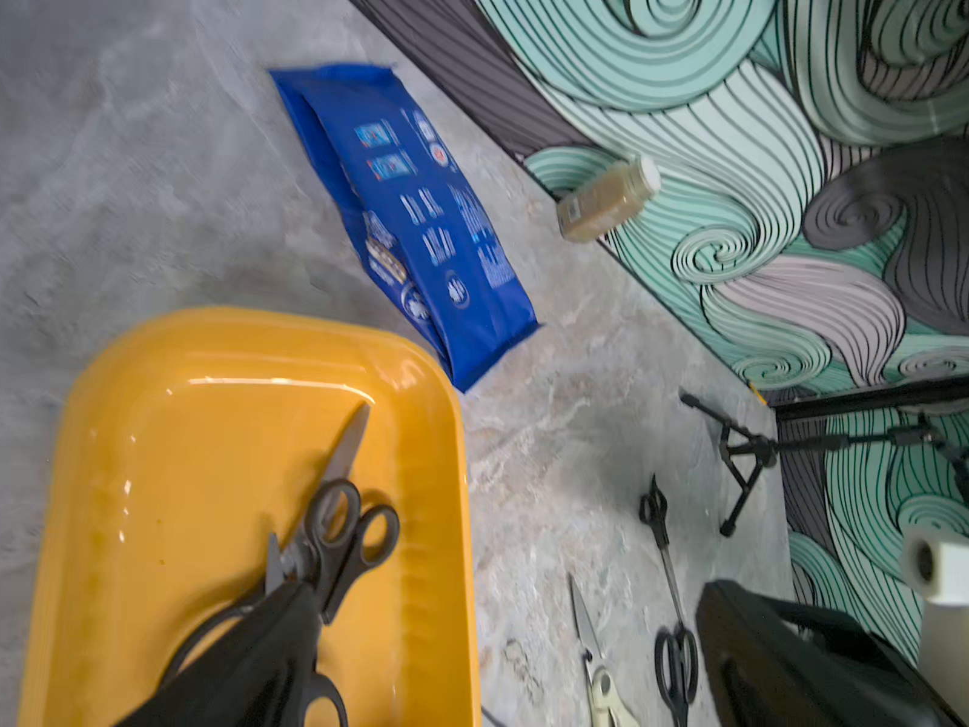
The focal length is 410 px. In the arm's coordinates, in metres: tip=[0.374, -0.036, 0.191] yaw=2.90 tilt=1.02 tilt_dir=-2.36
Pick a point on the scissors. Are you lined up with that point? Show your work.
Scissors: at (605, 700)
Spot straight below the gripper: (300, 560)
Error right in the picture: about 0.269 m
Error up in the picture: about -0.118 m
Picture right, in the arm's axes = (cos(yaw), sin(yaw)) = (cos(2.90), sin(2.90)) = (-0.971, 0.239)
Picture up, in the arm's axes = (-sin(yaw), cos(yaw)) = (-0.239, -0.971)
Move = error right * picture right + error up * picture up = 0.269 * (-0.971, 0.239) + (-0.118) * (-0.239, -0.971) = (-0.233, 0.179) m
New position = tip + move = (0.374, -0.036) + (-0.233, 0.179) = (0.141, 0.143) m
Length of the move = sqrt((-0.233)^2 + 0.179^2) = 0.294 m
Lined up (within 0.02 m)? 0.294 >= 0.02, so no
